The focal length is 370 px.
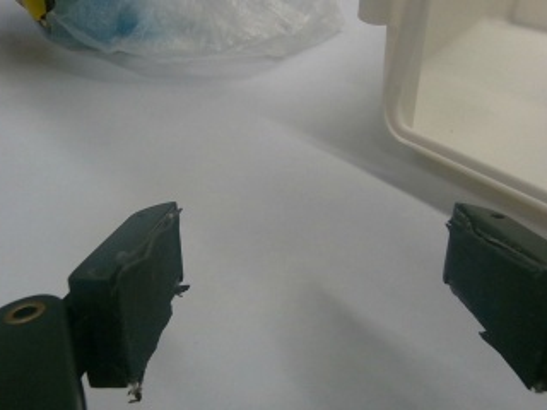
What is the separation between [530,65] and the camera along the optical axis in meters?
0.233

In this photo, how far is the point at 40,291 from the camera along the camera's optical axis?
15.1cm

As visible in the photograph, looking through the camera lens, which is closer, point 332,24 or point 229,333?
point 229,333

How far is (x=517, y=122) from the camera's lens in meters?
0.198

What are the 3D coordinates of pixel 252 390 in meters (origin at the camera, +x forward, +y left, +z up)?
(0.122, 0.007, -0.061)

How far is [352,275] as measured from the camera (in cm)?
14.6

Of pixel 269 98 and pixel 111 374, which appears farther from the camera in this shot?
pixel 269 98

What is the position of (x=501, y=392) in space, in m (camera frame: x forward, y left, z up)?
(0.115, -0.072, -0.059)

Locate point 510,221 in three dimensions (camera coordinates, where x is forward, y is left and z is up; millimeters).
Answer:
(84, -55, -4)

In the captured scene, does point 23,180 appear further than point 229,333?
Yes

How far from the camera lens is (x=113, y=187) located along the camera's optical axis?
187 millimetres

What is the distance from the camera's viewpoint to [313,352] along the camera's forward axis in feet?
0.419

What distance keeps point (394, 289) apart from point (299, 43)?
0.200 meters

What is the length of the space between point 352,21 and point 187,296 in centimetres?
25.4

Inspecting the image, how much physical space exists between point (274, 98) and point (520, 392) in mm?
185

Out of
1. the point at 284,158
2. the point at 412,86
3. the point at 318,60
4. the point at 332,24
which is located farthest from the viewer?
the point at 332,24

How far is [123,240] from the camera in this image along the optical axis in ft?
0.255

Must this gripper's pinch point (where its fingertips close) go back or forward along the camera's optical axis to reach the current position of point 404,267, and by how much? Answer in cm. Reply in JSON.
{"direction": "forward", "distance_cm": 3.4}

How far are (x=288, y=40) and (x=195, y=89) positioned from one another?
3.22 inches

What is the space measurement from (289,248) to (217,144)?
7.9cm

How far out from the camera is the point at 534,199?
0.473 ft

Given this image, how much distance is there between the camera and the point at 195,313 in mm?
140

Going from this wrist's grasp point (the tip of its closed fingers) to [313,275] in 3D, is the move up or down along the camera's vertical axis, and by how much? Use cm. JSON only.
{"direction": "down", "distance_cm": 2.2}

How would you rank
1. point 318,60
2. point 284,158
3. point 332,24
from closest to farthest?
point 284,158 → point 318,60 → point 332,24

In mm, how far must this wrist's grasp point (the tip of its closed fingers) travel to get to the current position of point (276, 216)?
57

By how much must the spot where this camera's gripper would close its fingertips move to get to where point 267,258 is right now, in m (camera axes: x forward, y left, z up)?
(0.042, 0.014, -0.016)

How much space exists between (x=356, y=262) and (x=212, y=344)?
0.063 metres
